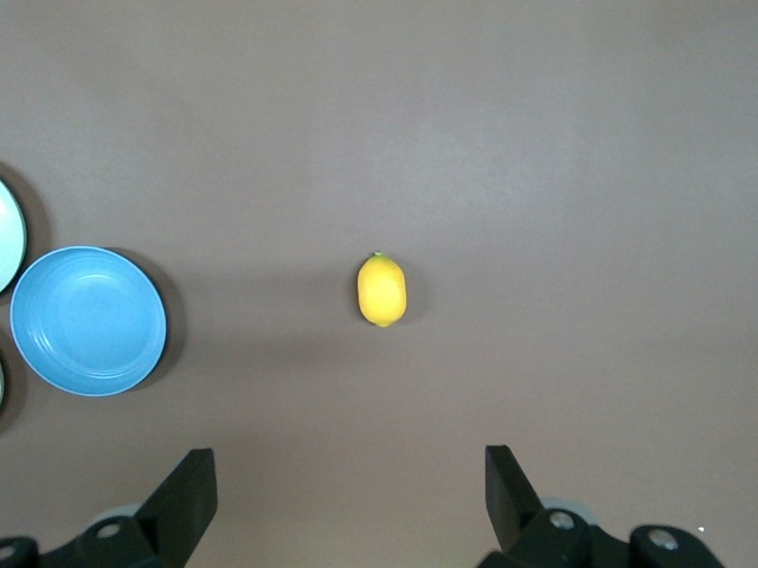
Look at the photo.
The left gripper takes the blue plate near column 88, row 314 and the right gripper takes the lemon, both held across their width. Which gripper is closed further, right arm or left arm?
Answer: right arm
If told to leave out the narrower object, which of the blue plate near column 88, row 314 or the lemon would you keep?
Answer: the blue plate
